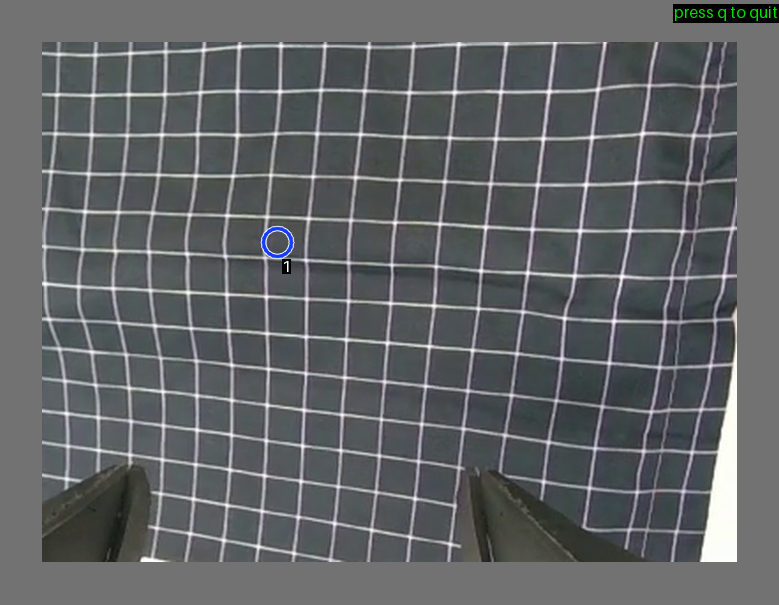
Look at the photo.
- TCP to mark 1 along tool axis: 5.9 inches.
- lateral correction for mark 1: Left.
